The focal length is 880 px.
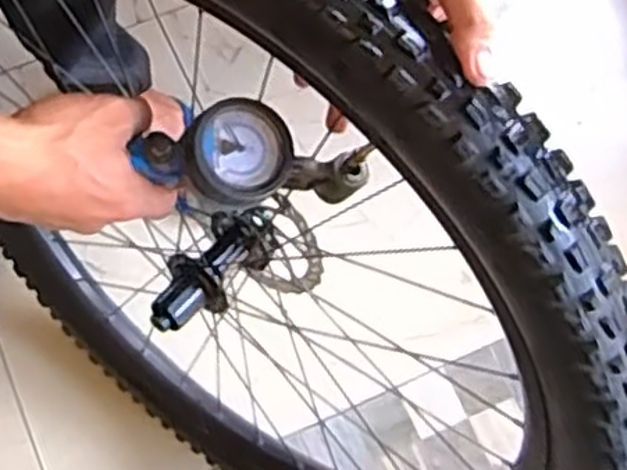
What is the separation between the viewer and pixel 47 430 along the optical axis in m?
1.07

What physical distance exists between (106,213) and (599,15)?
1083 millimetres

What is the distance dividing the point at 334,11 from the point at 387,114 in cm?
6.2

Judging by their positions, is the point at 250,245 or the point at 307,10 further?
the point at 250,245

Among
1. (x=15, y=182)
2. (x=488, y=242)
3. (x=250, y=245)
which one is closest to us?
(x=15, y=182)

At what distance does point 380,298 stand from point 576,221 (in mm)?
655

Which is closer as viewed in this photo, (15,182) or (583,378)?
(15,182)

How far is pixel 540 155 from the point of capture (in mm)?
476

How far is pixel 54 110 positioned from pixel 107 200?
0.195 ft

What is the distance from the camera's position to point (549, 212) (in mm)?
473

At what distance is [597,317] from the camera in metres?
0.49

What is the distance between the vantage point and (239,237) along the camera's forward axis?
772mm

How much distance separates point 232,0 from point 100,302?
23.76 inches

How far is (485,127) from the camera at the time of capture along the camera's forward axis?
459 mm

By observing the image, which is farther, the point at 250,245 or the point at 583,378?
the point at 250,245

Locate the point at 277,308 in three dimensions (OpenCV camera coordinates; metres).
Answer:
(-0.035, 0.067, 0.827)

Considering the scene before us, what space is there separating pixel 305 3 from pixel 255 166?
0.341 ft

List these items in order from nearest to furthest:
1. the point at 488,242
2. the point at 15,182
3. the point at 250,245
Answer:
the point at 15,182
the point at 488,242
the point at 250,245

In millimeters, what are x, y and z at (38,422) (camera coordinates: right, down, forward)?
(-337, 228, 1066)

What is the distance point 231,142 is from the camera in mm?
511

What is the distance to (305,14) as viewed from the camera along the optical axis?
0.46 m

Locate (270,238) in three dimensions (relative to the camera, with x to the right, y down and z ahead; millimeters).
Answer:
(-39, 2, 782)

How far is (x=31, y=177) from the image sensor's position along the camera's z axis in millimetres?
446
